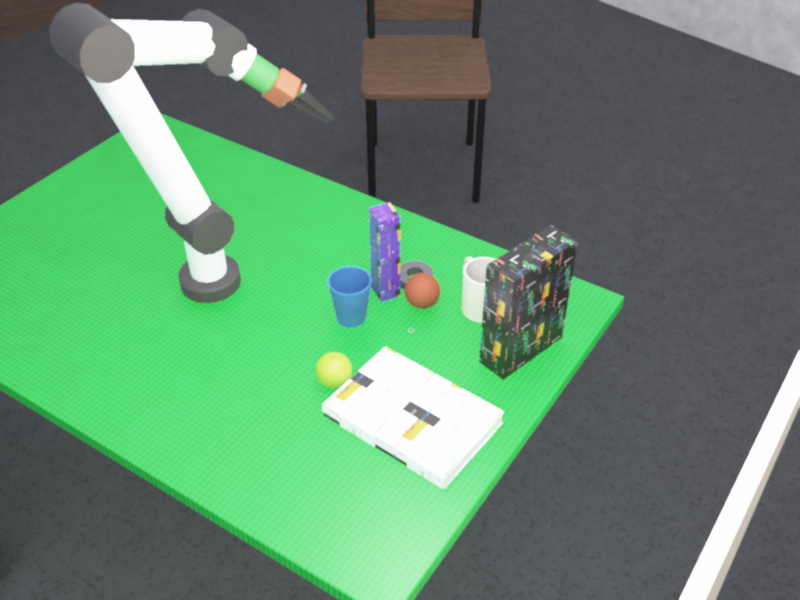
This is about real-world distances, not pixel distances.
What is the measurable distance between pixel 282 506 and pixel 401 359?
0.334m

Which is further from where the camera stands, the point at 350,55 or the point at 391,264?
the point at 350,55

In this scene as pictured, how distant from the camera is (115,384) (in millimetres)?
1592

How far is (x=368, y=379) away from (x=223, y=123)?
2.519m

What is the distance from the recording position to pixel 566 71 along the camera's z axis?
13.609 ft

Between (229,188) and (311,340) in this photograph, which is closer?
(311,340)

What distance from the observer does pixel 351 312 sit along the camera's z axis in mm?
1659

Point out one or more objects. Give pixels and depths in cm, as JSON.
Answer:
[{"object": "cup", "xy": [350, 304], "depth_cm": 164.2}, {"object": "book", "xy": [413, 416], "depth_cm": 150.3}]

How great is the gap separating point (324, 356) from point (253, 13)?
341.4 centimetres

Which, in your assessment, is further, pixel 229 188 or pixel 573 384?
pixel 573 384

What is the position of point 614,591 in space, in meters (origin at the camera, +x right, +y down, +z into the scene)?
(0.520, 0.707, 2.265)

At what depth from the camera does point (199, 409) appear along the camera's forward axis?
1.550m

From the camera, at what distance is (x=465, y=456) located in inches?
57.28

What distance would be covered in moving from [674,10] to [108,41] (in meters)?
3.658

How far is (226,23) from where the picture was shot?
5.300 ft

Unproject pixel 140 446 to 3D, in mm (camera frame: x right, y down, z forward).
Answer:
(-415, 234, 1493)

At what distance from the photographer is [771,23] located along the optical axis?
409.5cm

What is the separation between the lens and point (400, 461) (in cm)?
146.5
